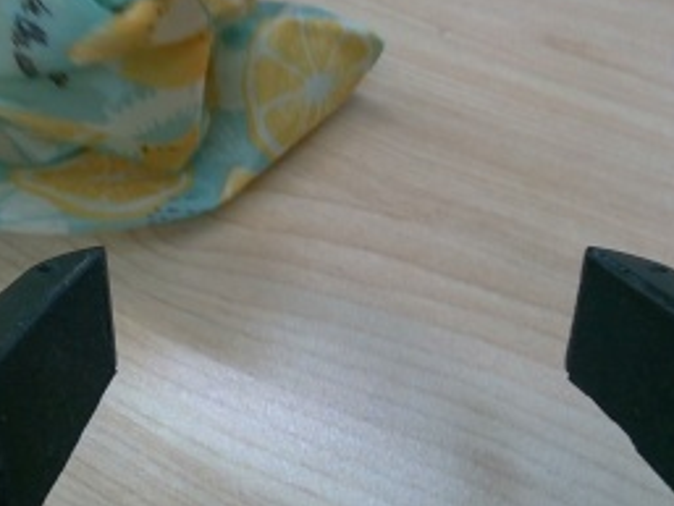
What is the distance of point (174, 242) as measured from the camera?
16.8cm

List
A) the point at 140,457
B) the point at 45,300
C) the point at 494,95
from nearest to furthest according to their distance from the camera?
the point at 45,300 < the point at 140,457 < the point at 494,95

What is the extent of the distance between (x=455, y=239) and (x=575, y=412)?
5.4 centimetres

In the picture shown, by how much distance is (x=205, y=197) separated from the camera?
165mm

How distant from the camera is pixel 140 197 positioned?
16.0 cm

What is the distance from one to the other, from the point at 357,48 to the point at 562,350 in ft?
0.34

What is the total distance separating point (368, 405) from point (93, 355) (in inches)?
3.02

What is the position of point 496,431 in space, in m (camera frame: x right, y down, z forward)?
(0.038, 0.043, 0.142)

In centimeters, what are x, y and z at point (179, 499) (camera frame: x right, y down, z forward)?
(-3.7, 5.9, 13.4)

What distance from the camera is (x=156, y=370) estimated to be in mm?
149

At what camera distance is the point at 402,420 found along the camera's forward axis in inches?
5.64

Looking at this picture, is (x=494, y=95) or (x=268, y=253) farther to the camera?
(x=494, y=95)

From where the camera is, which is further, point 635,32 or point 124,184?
point 635,32

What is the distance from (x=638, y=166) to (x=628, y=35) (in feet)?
0.20

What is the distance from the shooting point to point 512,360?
151 millimetres

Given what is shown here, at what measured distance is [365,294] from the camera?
0.16 m

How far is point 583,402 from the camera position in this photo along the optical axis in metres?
0.15

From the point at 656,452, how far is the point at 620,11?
0.19 meters

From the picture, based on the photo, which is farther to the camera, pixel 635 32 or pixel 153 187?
pixel 635 32

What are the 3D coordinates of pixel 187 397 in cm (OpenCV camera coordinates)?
(-3.9, 3.7, 14.6)

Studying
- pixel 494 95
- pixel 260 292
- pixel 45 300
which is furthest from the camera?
pixel 494 95

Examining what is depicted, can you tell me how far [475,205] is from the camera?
0.571 feet

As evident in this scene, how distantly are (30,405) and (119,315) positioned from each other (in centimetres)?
9.1
